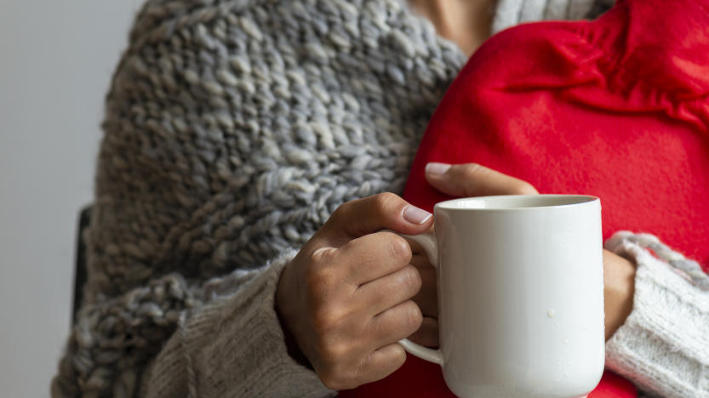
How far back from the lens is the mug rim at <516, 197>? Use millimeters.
620
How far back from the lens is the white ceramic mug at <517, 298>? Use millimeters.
570
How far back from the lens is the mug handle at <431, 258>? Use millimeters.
611
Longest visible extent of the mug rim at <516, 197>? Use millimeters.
81
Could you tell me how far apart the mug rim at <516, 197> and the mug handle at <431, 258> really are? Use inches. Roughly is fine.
2
